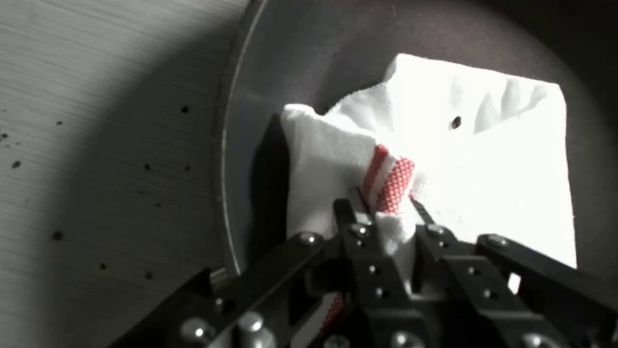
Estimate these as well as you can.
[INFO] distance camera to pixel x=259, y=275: 10.0 centimetres
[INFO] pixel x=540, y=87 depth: 18.4 centimetres
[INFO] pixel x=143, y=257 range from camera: 21.4 centimetres
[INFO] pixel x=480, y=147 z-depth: 17.5 centimetres
